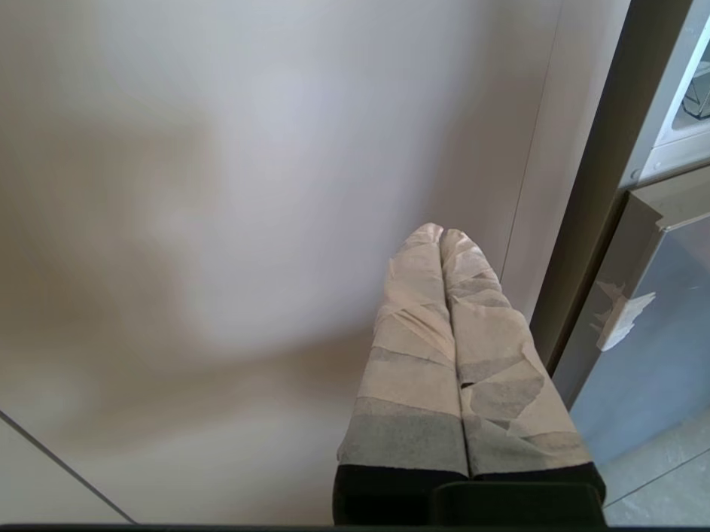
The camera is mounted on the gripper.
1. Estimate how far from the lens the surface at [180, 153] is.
~30.9 cm
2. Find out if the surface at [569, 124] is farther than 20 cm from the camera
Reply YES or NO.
YES
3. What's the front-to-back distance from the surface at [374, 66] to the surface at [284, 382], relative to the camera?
~19.7 cm
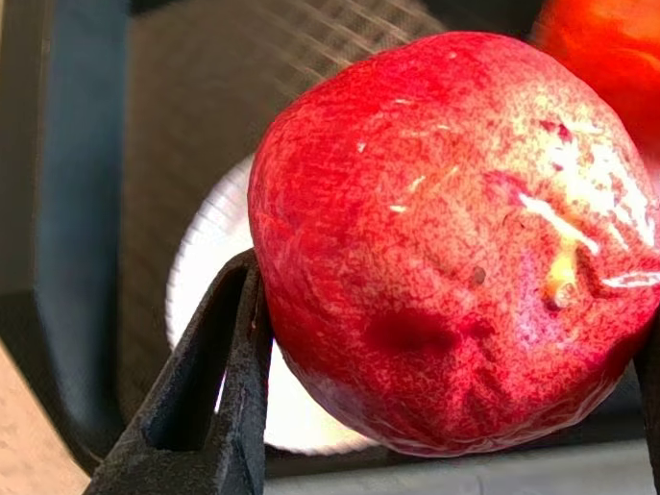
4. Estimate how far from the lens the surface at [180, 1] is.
~26.0 cm
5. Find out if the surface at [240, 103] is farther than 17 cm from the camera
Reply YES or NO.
YES
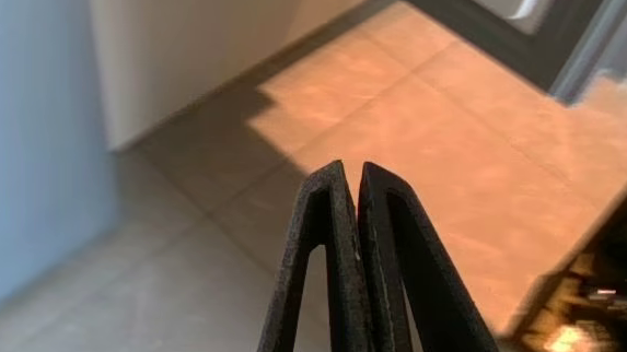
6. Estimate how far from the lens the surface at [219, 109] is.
~145.7 cm
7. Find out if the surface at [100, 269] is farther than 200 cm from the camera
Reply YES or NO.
NO
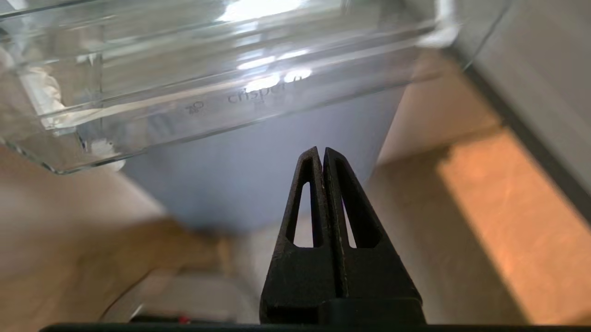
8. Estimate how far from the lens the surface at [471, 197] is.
~118.6 cm
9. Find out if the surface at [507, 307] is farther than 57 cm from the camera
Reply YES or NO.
YES
